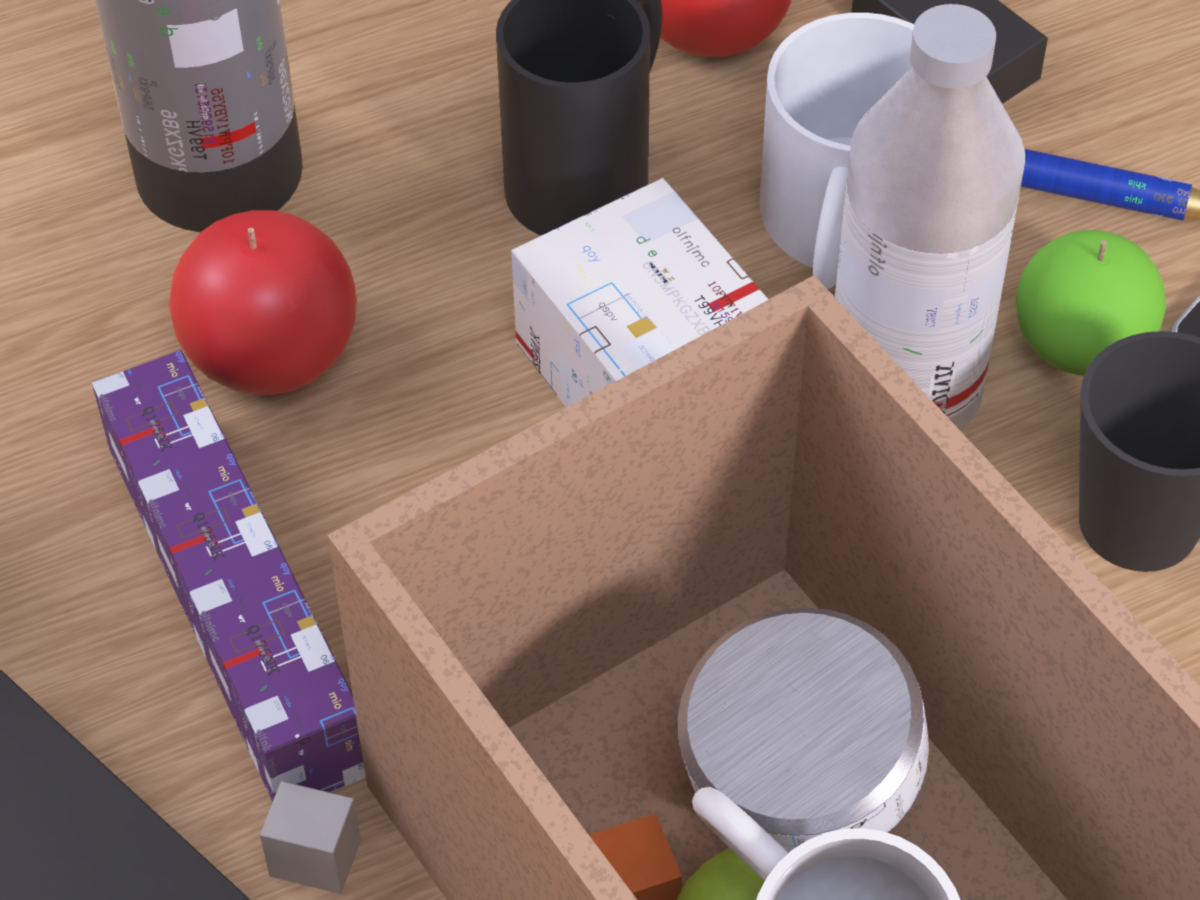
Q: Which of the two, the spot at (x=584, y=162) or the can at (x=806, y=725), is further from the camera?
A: My answer is the spot at (x=584, y=162).
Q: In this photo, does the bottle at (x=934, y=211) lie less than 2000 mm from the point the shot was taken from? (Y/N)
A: Y
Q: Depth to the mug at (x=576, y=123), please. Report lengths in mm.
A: It's roughly 1109 mm from the lens.
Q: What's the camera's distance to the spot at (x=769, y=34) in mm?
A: Maybe 1221 mm.
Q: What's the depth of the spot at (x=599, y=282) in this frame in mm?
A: Close to 1075 mm.
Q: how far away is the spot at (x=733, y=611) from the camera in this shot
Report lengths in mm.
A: Depth: 1052 mm.
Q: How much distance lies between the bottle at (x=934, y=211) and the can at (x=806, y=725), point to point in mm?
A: Just about 209 mm.
